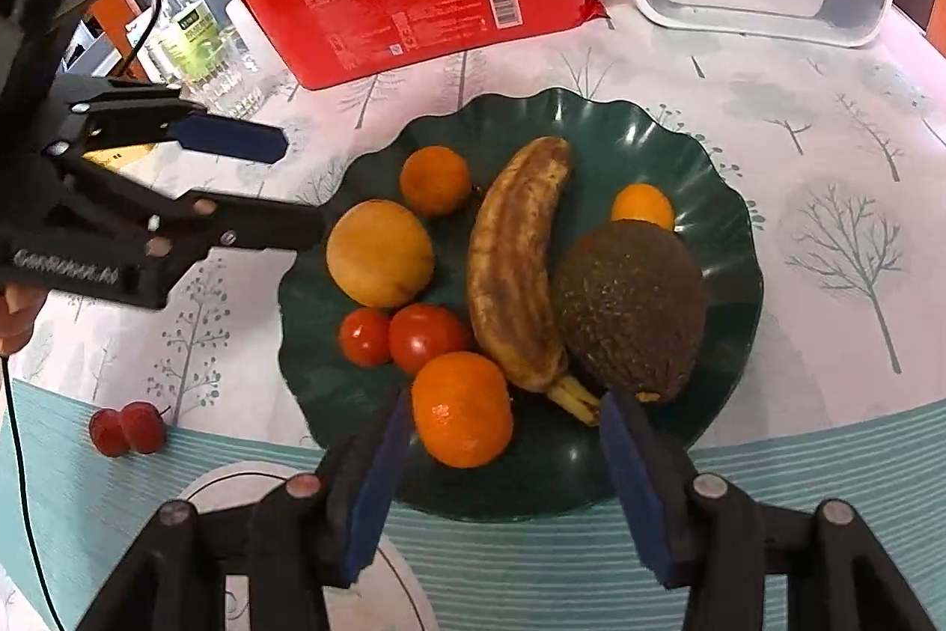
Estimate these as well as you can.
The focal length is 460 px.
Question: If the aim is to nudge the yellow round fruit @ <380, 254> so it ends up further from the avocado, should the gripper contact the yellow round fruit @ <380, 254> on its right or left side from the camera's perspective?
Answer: right

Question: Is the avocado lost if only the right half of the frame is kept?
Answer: no

